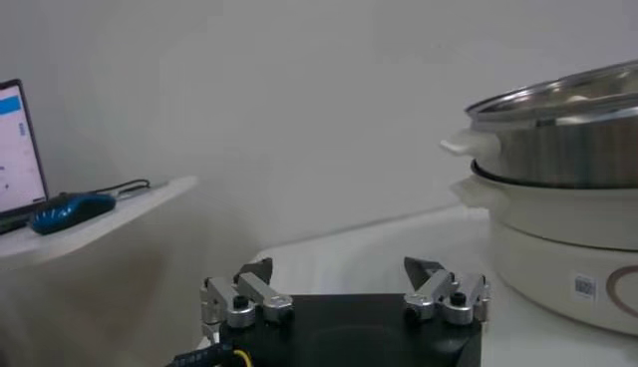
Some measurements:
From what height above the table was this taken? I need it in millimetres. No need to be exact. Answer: It's 265mm up.
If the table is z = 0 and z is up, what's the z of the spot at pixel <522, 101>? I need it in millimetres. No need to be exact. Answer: Its height is 207mm.
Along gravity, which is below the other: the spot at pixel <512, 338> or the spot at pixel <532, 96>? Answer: The spot at pixel <512, 338> is lower.
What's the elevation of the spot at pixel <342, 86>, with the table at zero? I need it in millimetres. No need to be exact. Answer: It's 302mm up.
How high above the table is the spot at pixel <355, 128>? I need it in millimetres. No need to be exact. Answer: It's 213mm up.
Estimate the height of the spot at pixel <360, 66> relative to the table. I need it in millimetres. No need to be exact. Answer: It's 330mm up.
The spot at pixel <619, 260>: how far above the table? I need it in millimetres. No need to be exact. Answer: Its height is 83mm.
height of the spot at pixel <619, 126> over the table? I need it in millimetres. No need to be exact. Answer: Its height is 199mm.
